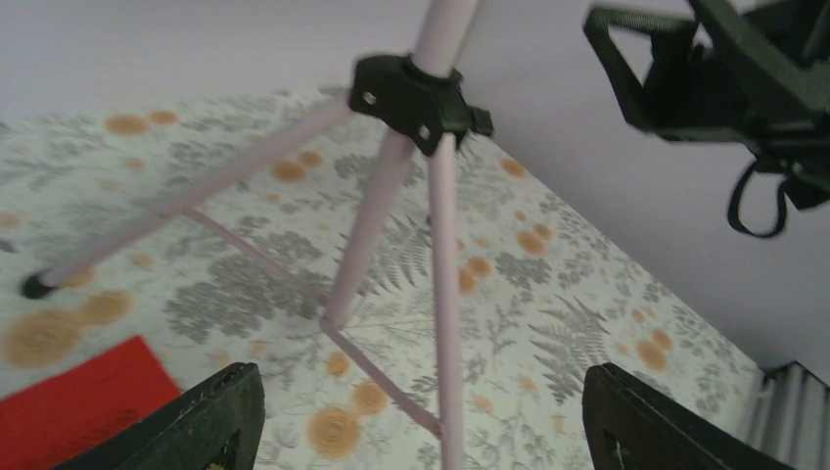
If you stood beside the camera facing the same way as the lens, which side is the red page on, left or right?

left

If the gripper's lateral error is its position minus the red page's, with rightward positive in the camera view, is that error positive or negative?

positive

